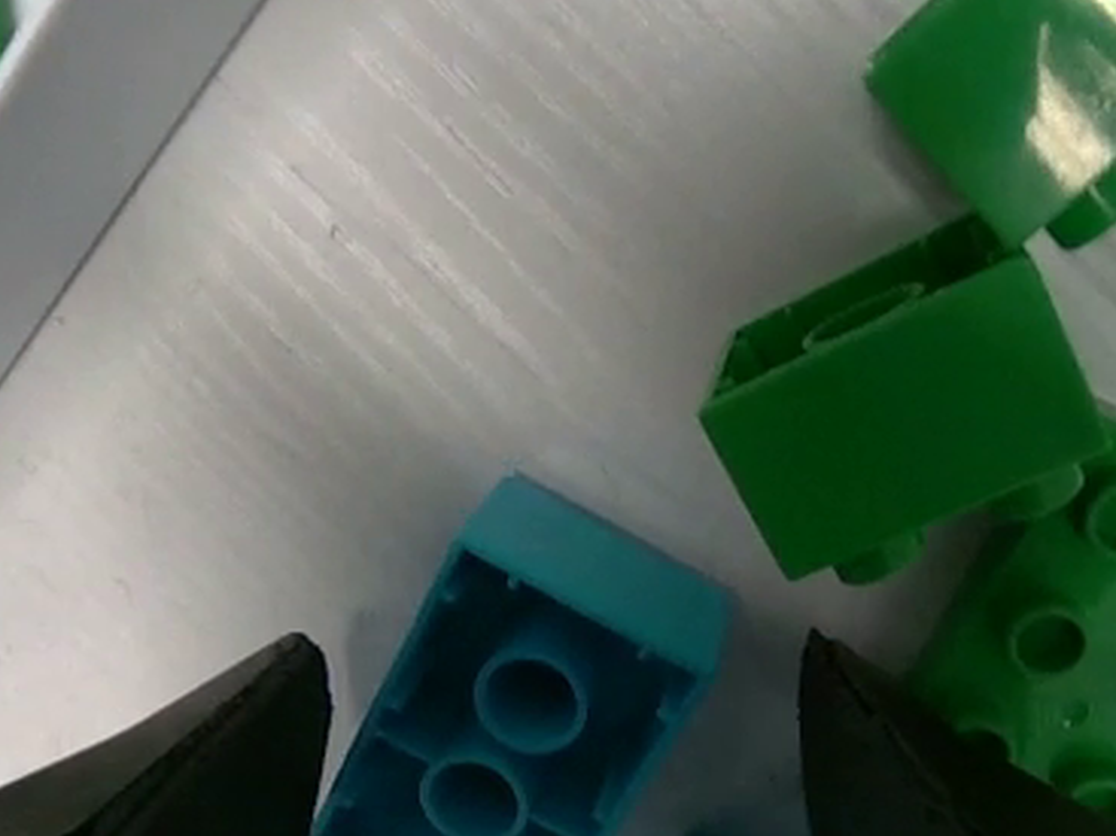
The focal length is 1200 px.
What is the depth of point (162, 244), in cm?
14.5
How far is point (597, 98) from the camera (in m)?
0.129
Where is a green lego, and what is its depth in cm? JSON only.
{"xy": [1108, 627], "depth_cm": 13.0}
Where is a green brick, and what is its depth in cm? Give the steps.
Pixel: (919, 393)
Edges: (741, 495), (1062, 334)
Apparent size = sqrt((1062 - 741)**2 + (495 - 334)**2) = 359 px
True size ~ 3.1 cm
Depth = focal length * true size / apparent size = 1200 * 3.1 / 359 = 10.4 cm
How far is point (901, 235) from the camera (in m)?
0.128
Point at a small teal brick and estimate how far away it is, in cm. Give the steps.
Pixel: (561, 652)
Edges: (380, 690), (623, 823)
Apparent size = sqrt((623 - 380)**2 + (823 - 690)**2) = 277 px
True size ~ 3.2 cm
Depth = focal length * true size / apparent size = 1200 * 3.2 / 277 = 13.9 cm
